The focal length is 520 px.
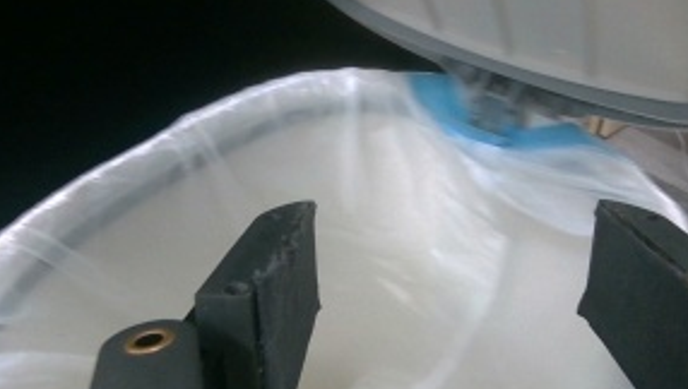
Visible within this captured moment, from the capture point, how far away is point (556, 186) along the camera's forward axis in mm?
198

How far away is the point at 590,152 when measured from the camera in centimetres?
19.0

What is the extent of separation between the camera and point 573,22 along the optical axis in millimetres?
156

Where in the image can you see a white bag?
(402, 308)

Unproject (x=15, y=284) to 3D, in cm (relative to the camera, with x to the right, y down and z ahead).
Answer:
(-10.6, 3.0, 18.3)

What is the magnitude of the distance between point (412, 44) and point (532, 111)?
5.9cm

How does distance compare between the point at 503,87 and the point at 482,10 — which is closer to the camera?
the point at 482,10

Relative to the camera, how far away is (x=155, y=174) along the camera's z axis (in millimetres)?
214

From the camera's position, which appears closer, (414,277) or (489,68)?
(489,68)

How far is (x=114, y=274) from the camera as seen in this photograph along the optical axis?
211mm

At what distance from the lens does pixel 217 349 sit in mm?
70

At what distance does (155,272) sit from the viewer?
0.740 ft

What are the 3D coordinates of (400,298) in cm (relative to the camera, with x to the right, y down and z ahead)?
(3.3, 5.9, 29.4)

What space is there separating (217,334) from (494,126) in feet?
0.556

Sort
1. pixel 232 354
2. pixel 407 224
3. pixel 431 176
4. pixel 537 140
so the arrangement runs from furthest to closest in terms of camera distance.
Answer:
pixel 407 224 → pixel 431 176 → pixel 537 140 → pixel 232 354

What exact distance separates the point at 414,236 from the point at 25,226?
17.2cm

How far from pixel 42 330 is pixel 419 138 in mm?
164

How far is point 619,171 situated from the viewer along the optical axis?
0.599 ft
